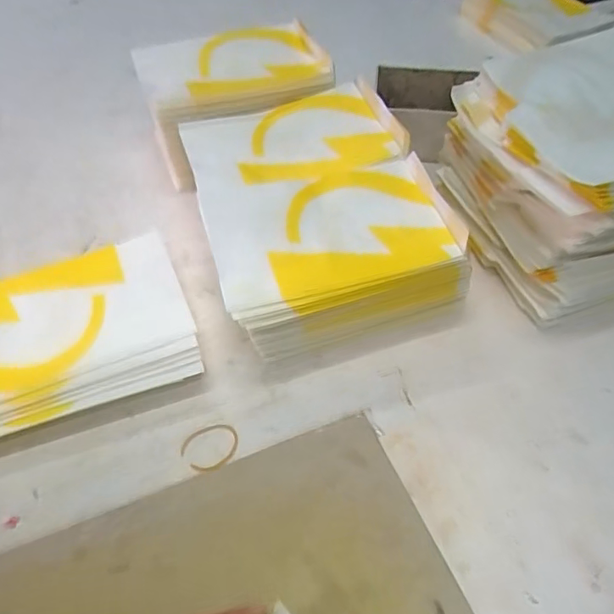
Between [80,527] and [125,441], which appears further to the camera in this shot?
[125,441]

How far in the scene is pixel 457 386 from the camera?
40.7 centimetres

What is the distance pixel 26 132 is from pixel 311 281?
17.94 inches

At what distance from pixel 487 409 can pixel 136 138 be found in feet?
1.565

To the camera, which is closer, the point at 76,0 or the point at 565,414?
the point at 565,414

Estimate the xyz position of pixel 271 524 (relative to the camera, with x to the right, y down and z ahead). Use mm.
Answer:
(-23, 140, 346)

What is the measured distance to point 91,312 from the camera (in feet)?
1.353

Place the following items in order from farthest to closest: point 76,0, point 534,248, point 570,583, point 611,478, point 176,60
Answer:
point 76,0, point 176,60, point 534,248, point 611,478, point 570,583

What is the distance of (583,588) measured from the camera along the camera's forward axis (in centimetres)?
32.0

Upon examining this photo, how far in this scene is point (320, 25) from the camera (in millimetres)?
1097

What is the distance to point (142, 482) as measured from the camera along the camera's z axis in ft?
1.185

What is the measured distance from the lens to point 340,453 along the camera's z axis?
0.375 metres

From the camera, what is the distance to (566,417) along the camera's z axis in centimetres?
39.0

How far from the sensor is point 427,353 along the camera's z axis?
426 mm

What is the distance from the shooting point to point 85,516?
34.7 cm

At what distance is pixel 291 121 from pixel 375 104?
0.257 feet

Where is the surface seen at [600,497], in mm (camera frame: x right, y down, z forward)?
(194, 126, 354)

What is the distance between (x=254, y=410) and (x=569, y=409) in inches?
9.10

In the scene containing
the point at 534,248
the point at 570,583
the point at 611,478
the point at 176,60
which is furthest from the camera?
the point at 176,60

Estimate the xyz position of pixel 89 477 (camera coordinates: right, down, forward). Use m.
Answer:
(-0.149, 0.116, 0.366)

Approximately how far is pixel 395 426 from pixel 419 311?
0.098 meters

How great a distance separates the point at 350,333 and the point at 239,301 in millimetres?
99
